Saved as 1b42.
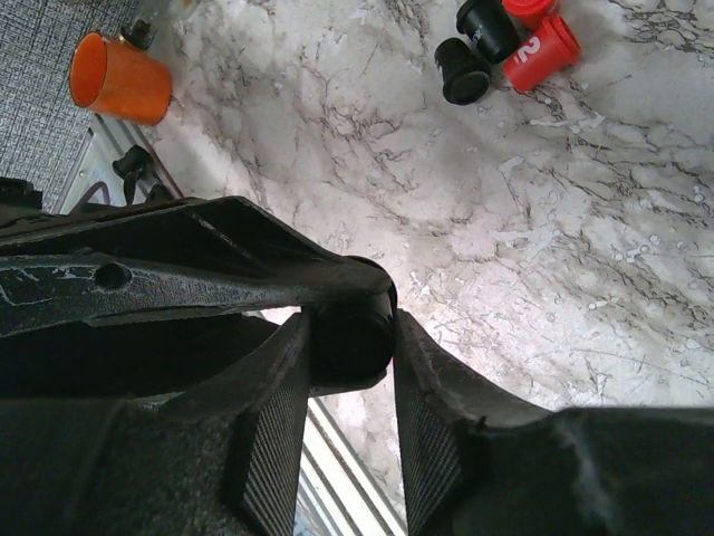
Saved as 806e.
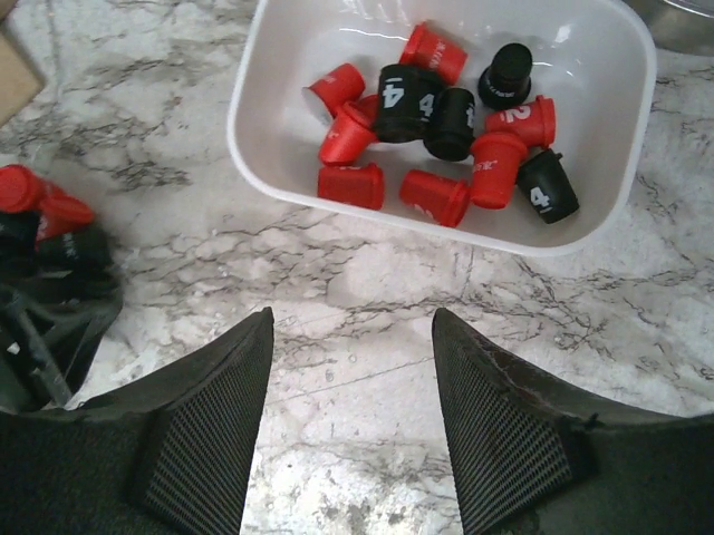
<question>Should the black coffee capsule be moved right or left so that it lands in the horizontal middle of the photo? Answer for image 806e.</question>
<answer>Left</answer>
